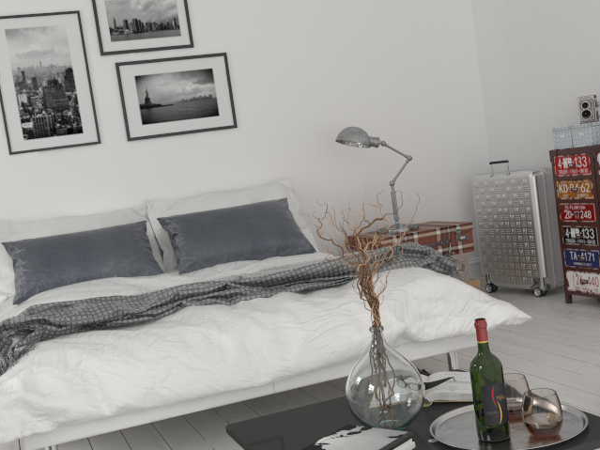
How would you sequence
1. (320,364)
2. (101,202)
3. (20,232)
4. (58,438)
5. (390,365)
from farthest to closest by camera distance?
(101,202) > (20,232) > (320,364) > (58,438) > (390,365)

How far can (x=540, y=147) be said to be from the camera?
557cm

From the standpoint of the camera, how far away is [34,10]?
501 cm

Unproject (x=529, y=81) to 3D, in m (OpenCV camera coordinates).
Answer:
(1.51, -0.95, 5.58)

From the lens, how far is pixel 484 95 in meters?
6.08

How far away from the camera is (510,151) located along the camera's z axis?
5.89 meters

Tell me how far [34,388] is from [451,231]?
307 centimetres

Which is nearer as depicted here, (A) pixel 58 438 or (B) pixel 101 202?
(A) pixel 58 438

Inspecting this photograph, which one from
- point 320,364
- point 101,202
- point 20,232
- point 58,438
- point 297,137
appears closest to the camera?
point 58,438

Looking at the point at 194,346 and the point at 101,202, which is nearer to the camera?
the point at 194,346

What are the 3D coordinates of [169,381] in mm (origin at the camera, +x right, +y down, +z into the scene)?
(-465, 559, 2940)

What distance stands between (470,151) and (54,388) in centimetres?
400

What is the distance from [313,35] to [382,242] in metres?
1.56

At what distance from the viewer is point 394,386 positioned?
84.2 inches

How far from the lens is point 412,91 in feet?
19.4

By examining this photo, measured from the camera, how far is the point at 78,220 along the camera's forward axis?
4868 millimetres

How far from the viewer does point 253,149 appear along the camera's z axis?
5504mm

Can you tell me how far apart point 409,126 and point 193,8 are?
1696 mm

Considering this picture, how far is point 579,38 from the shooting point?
5067mm

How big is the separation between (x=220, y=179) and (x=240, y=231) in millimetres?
726

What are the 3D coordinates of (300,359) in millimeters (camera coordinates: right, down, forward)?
(3, 503, 3104)

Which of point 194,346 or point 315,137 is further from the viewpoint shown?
point 315,137

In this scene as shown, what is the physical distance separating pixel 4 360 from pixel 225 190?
237 centimetres
